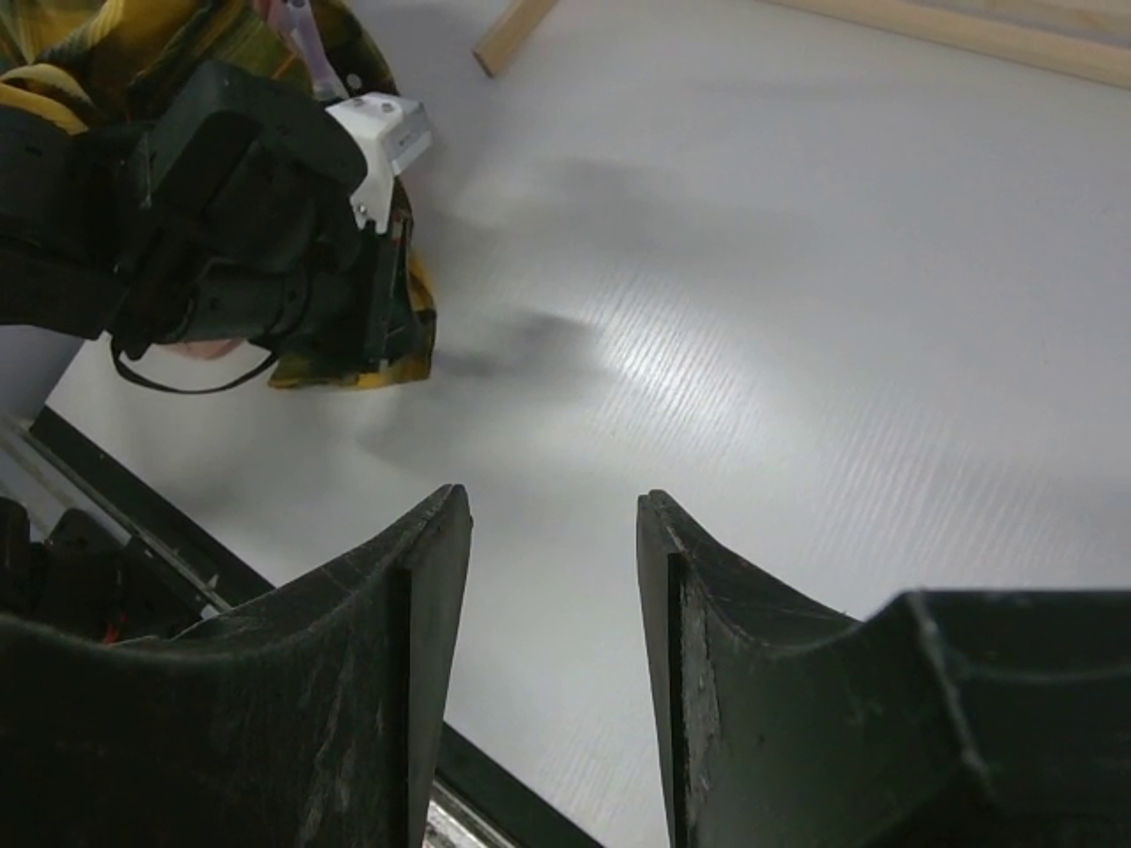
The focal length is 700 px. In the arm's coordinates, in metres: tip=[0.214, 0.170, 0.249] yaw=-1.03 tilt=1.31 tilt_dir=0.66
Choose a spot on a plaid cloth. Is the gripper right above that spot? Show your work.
Plaid cloth: at (83, 62)
Where the gripper would land: (758, 622)
Offset right in the picture ≈ -0.303 m
Offset up in the picture ≈ 0.287 m
Picture right, in the arm's axes = (cos(yaw), sin(yaw)) = (cos(-1.03), sin(-1.03)) = (0.515, -0.857)
Picture up, in the arm's axes = (-sin(yaw), cos(yaw)) = (0.857, 0.515)
Move = offset right * picture right + offset up * picture up = -0.303 * (0.515, -0.857) + 0.287 * (0.857, 0.515) = (0.090, 0.407) m
New position = tip + move = (0.214, 0.170) + (0.090, 0.407) = (0.304, 0.577) m
Length of the move = sqrt(0.090^2 + 0.407^2) = 0.417 m
Lined up (within 0.02 m)? 0.417 >= 0.02, so no
